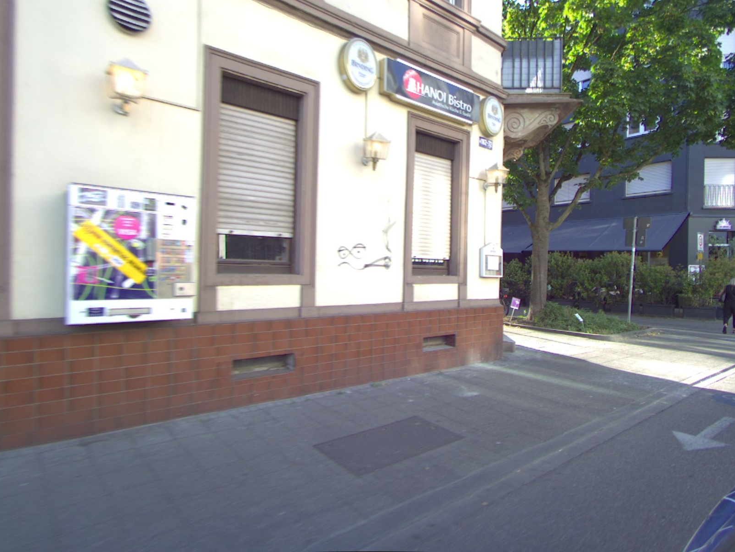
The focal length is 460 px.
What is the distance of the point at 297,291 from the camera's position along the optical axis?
5.15m

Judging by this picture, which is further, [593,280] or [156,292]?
[593,280]

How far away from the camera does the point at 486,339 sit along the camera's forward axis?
282 inches

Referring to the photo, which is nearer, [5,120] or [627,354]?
[5,120]

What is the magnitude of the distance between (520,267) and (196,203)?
62.5 feet

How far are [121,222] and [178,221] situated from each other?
1.41 ft

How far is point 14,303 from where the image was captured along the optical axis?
3496 mm

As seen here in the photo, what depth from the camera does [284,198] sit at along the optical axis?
5156mm

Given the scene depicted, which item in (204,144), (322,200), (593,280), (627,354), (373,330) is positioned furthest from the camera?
(593,280)

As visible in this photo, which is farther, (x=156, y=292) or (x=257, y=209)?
(x=257, y=209)

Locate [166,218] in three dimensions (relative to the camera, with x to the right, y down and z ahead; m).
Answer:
(-1.73, -0.48, 3.92)

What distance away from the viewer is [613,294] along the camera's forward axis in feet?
62.1

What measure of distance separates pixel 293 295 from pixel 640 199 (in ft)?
69.7

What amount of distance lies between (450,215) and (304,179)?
105 inches

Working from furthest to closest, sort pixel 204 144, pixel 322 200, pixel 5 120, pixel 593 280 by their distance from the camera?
pixel 593 280 → pixel 322 200 → pixel 204 144 → pixel 5 120

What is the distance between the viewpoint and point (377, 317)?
575 centimetres

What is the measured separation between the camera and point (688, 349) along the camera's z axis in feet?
29.4

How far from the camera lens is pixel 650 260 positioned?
21.0 meters

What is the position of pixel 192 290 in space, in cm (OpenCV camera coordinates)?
(-169, 13, 441)

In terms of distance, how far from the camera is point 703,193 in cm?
1942

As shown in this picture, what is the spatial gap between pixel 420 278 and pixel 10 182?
4511 millimetres

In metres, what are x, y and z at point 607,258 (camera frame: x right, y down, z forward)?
(9.53, -0.66, 18.01)

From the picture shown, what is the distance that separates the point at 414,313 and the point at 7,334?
4263mm
